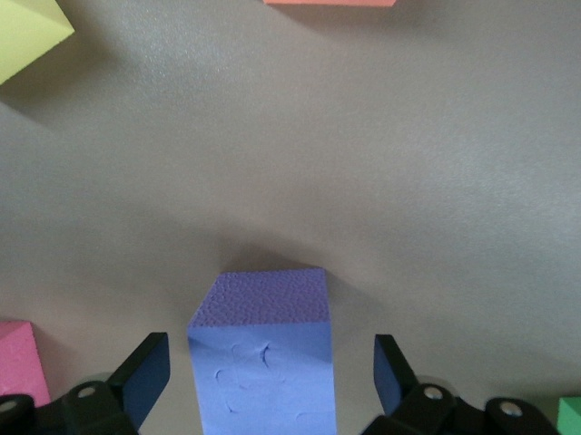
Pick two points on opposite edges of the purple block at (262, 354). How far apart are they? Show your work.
Real size ≈ 5.8 cm
Edges: (192, 358), (331, 351)
Apparent size = √((331 − 192)² + (358 − 351)²) = 139 px
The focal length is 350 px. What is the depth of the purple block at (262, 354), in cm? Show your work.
Distance = focal length × real size / apparent size = 350 × 5.8 / 139 = 14.6 cm
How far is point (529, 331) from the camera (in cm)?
20.4
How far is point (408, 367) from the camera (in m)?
0.12
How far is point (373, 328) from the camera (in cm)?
20.7
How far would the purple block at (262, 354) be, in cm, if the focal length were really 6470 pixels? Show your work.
Distance = focal length × real size / apparent size = 6470 × 5.8 / 139 = 270.0 cm
